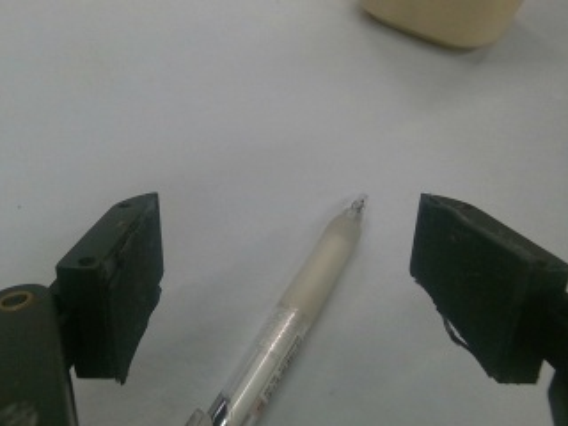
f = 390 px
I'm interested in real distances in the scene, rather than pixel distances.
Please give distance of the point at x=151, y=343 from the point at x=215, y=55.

The segment joining the point at x=151, y=343 and the point at x=215, y=55 has a length of 14.3 centimeters.

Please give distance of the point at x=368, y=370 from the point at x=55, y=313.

The segment joining the point at x=368, y=370 and the point at x=55, y=313 has a length of 8.9 centimeters.

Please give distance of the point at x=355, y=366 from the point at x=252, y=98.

The segment joining the point at x=355, y=366 and the point at x=252, y=98 has a length of 12.1 centimeters.

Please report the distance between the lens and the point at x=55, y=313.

The point at x=55, y=313 is at a depth of 5.9 centimeters.

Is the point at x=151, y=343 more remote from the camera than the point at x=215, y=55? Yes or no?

no

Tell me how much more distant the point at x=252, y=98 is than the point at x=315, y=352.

With the point at x=315, y=352 set to zero depth, the point at x=252, y=98 sits at 6.0 centimeters.

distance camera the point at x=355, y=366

In this image, the depth of the point at x=355, y=366 is roughly 11.6 centimeters.

